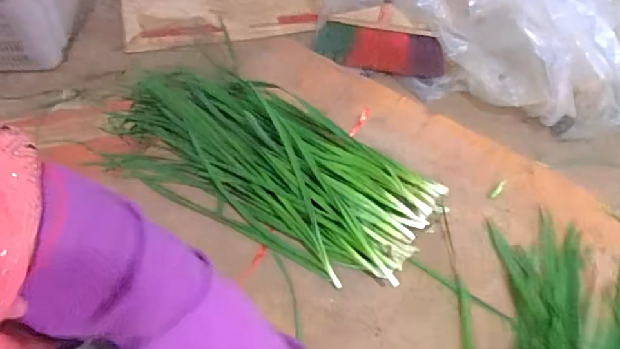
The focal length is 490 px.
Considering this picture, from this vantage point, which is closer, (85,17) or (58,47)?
(58,47)

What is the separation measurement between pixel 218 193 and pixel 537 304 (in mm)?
383

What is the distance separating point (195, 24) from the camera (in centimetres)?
123.3

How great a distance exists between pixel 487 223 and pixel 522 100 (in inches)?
22.83

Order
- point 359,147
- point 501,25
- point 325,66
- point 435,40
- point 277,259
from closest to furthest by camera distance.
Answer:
point 277,259 < point 359,147 < point 325,66 < point 501,25 < point 435,40

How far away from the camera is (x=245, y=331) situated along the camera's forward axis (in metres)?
0.332

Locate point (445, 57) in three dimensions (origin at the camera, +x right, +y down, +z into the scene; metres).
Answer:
(0.324, -0.280, 1.166)

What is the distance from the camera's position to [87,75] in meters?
1.137

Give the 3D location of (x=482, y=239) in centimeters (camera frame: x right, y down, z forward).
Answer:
(20.9, 7.8, 59.0)

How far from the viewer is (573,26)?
3.361ft

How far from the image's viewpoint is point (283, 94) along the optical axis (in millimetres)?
662

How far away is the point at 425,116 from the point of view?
2.248ft

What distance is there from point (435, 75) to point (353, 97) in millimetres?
556

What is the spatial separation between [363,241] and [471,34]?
0.744 m

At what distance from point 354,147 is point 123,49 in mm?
798

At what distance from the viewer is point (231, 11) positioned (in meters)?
1.277

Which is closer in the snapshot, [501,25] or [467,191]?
[467,191]

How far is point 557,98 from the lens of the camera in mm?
1022

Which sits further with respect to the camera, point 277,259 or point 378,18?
point 378,18

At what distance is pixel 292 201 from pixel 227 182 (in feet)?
0.287

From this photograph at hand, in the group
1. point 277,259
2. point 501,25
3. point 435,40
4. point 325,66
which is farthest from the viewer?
point 435,40

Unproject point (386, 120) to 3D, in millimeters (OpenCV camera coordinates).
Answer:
(107, -75, 681)

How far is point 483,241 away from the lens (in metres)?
0.588
